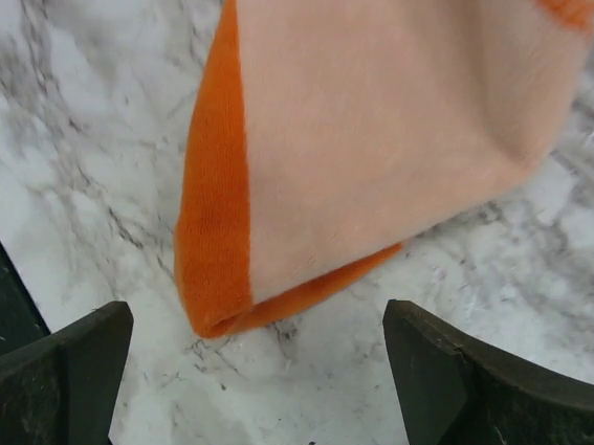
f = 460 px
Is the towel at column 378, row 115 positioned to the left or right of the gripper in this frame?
right

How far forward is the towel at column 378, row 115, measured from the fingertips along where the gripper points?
11.1 centimetres

